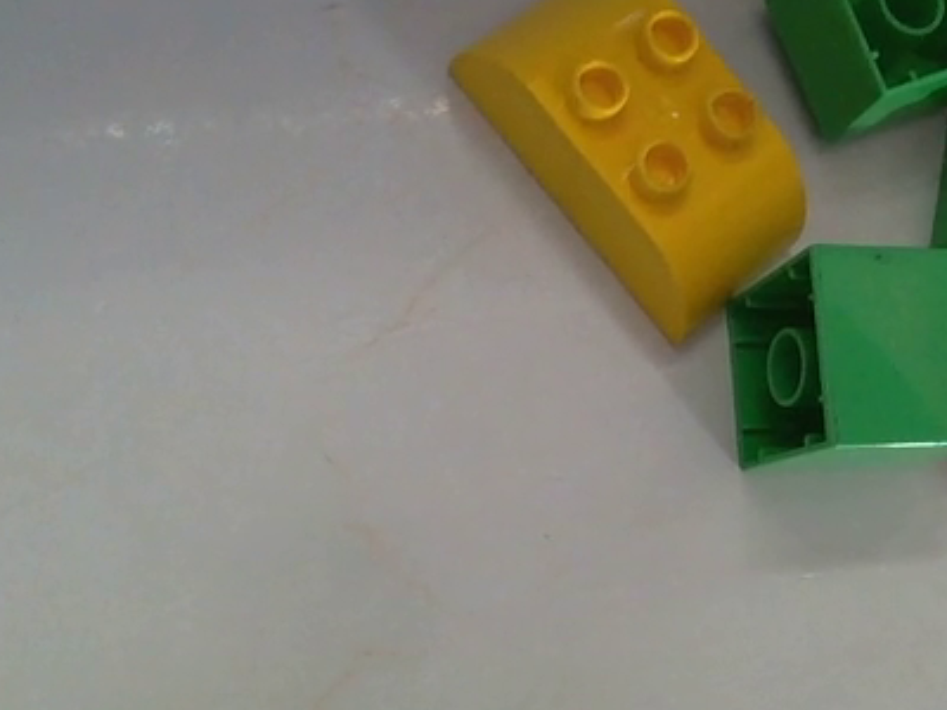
Is the left half of the image free of the tipped green block seen at x=886, y=349?
Options: yes | no
Answer: yes
To shove the yellow brick seen at x=630, y=136 toward the middle of the image, which side of it do you press on, left or right?
Options: right | left
Answer: right
If the camera pans right, does the tipped green block seen at x=886, y=349 leave the frame later or earlier than whatever is at the centre right now?
Options: earlier | later
Answer: later
If this image were split down the middle into two tiles, which tile would lack the yellow brick seen at x=630, y=136, right or left?
Options: left | right
Answer: left
